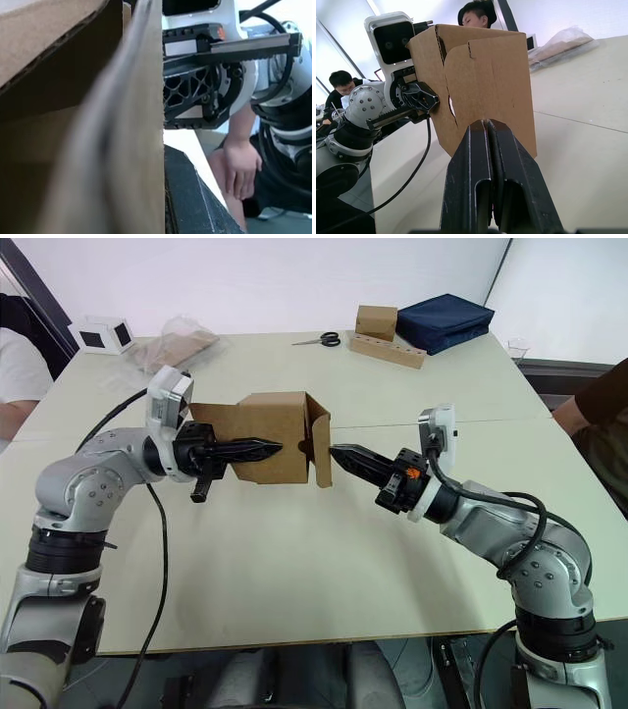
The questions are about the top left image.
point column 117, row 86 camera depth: 7.9 centimeters
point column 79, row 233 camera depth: 7.4 centimeters
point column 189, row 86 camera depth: 21.0 centimeters
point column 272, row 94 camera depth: 32.7 centimeters
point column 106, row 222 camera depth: 7.7 centimeters
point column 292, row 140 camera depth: 37.7 centimeters
